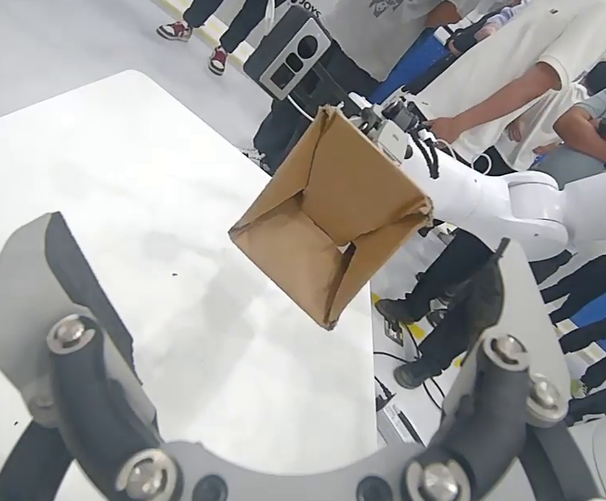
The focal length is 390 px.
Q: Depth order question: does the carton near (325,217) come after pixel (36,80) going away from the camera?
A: No.
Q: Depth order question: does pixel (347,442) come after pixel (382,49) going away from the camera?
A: No.
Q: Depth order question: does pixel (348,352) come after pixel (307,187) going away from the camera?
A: Yes.
